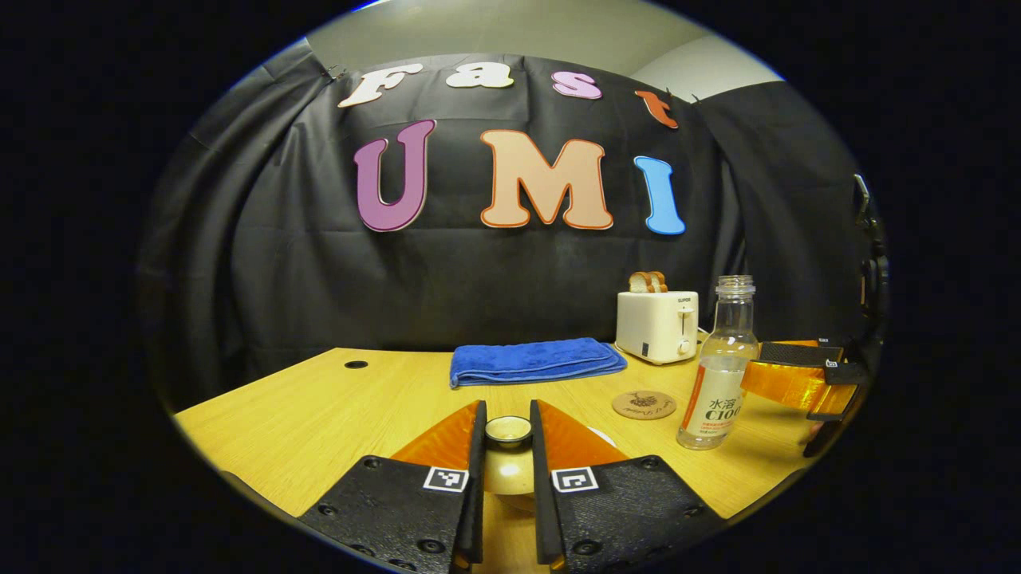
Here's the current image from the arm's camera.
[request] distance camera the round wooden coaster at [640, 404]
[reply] Approx. 27.2 centimetres.
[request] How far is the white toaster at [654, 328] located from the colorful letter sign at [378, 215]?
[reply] Approx. 68.9 centimetres.
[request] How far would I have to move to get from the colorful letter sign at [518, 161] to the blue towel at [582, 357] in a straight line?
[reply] Approx. 53.9 centimetres.
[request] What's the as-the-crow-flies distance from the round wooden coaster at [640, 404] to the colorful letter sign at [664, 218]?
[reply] Approx. 58.6 centimetres.
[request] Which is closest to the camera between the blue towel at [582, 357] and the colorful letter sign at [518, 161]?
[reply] The blue towel.
